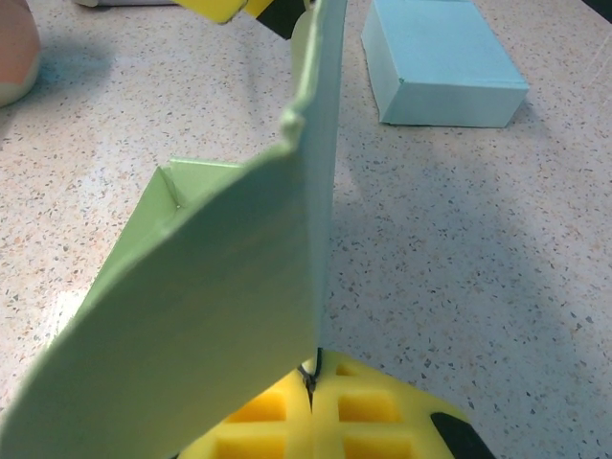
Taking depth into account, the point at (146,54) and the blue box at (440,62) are 27.8 cm apart.
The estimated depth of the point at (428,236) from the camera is 25.2 cm.
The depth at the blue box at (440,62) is 30.2 cm.
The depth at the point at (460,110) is 30.4 cm.
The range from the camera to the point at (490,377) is 19.8 cm.
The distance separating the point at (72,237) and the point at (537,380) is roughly 28.8 cm.
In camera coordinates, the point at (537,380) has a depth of 19.8 cm.
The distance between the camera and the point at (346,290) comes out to 22.5 cm.
